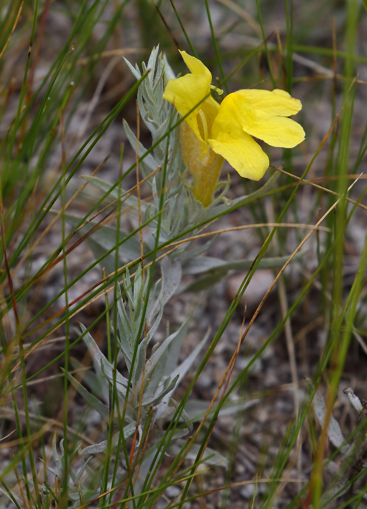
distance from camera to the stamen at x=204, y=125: 17.7 cm
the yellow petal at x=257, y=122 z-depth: 17.4 cm
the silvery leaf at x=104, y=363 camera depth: 16.9 cm
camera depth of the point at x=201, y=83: 16.7 cm
